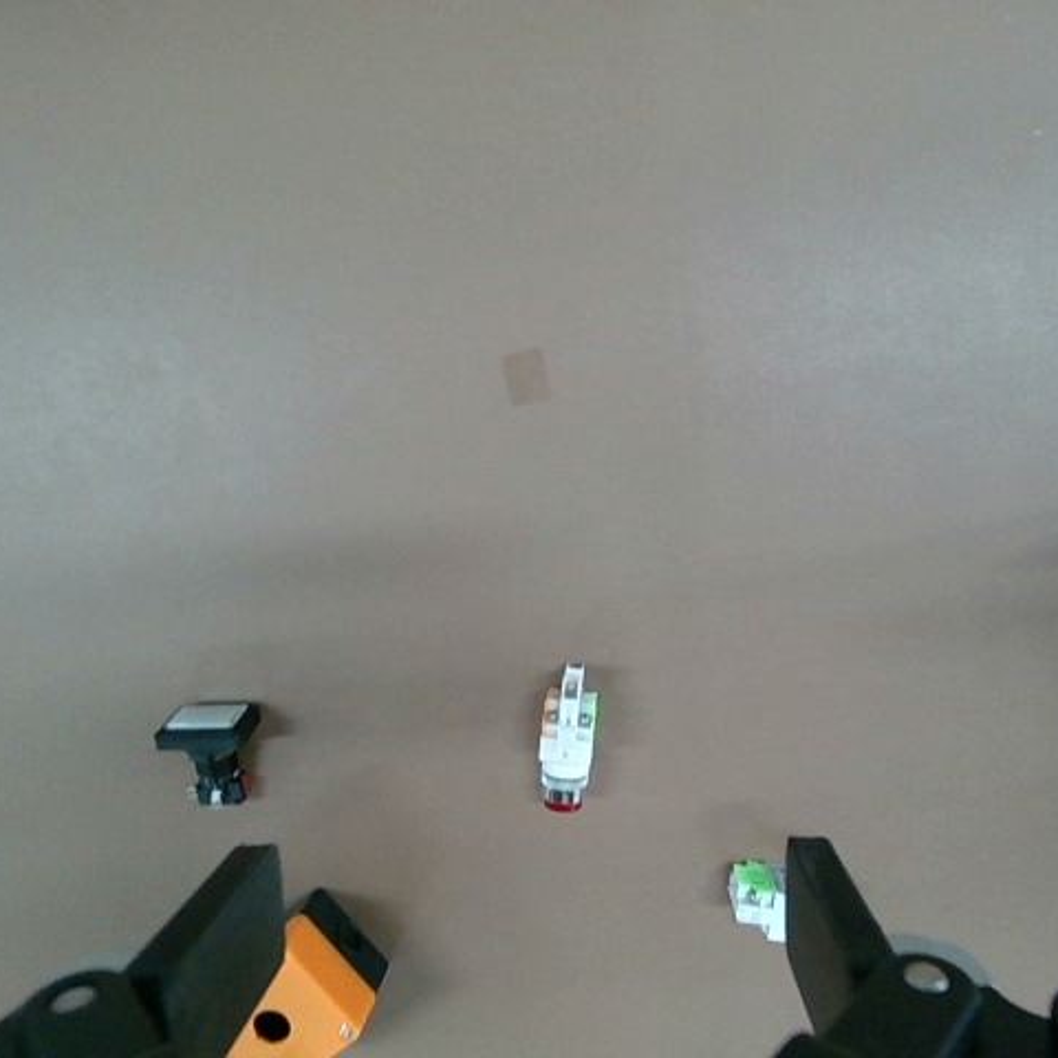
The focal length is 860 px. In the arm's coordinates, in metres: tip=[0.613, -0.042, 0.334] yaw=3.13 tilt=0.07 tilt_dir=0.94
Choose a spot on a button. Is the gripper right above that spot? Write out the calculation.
Button: at (569, 743)
Spot straight below the gripper: (600, 558)
Offset right in the picture ≈ -0.018 m
Offset up in the picture ≈ -0.100 m
Picture right, in the arm's axes = (cos(yaw), sin(yaw)) = (cos(3.13), sin(3.13)) = (-1.000, 0.012)
Picture up, in the arm's axes = (-sin(yaw), cos(yaw)) = (-0.012, -1.000)
Move = offset right · picture right + offset up · picture up = -0.018 · (-1.000, 0.012) + (-0.100) · (-0.012, -1.000) = (0.019, 0.100) m
Target = tip + move = (0.613, -0.042) + (0.019, 0.100) = (0.632, 0.058) m
Length of the move = √(0.019² + 0.100²) = 0.102 m
Lined up (within 0.02 m)? 0.102 ≥ 0.02, so no
